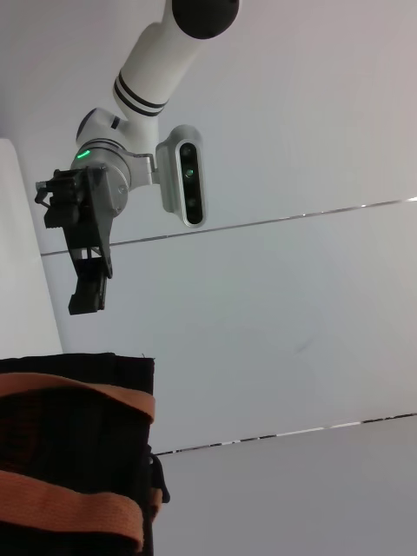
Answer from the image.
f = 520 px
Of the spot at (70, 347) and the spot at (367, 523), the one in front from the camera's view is the spot at (367, 523).
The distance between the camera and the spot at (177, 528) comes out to eighty-three centimetres.
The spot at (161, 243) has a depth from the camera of eighty-nine centimetres.
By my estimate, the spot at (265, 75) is eighty-two centimetres from the camera.
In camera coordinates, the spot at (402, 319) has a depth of ninety-three centimetres.
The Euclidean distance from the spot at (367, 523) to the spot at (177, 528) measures twenty-nine centimetres.
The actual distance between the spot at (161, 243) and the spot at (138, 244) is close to four centimetres.
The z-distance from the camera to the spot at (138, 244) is eighty-nine centimetres.
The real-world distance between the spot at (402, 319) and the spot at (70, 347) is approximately fifty-nine centimetres.
